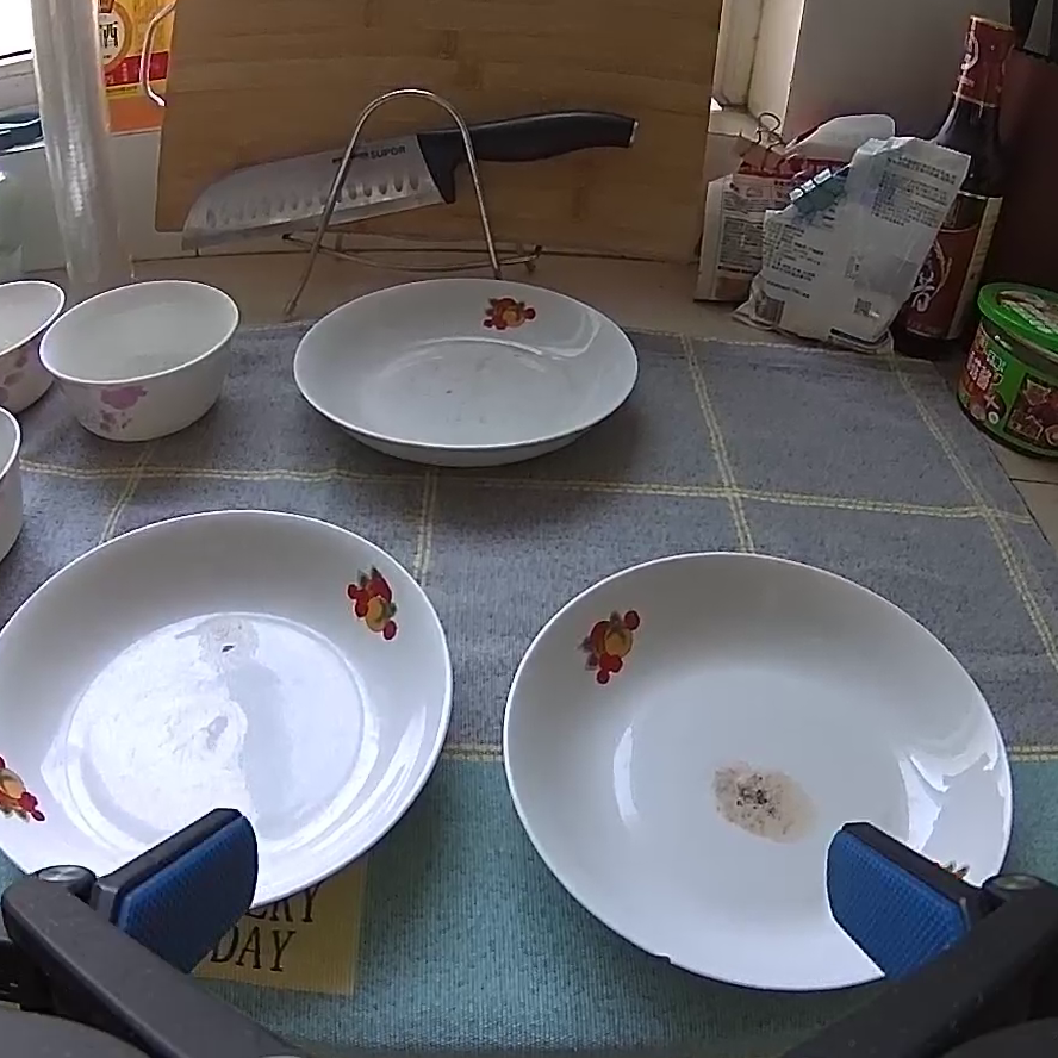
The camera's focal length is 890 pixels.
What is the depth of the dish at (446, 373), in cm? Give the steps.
Real size ~ 18.0 cm
Edge pixels: (294, 372), (636, 372)
Size in the image = 636 - 294 = 342 px
Depth = focal length * real size / size in the image = 890 * 18.0 / 342 = 46.8 cm
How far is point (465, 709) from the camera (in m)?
0.334
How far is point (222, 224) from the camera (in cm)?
51.1
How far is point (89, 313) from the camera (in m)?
0.436
